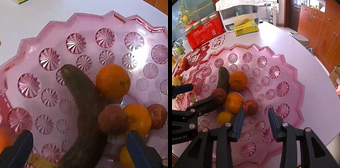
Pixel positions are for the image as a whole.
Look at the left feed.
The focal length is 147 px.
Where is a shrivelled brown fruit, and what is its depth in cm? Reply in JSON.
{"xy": [113, 119], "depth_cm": 13.1}
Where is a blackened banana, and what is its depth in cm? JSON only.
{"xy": [83, 123], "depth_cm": 15.2}
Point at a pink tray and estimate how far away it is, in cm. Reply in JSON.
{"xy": [102, 33], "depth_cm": 19.1}
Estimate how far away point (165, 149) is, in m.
0.148
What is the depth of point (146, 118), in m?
0.145
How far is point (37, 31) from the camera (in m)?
0.269
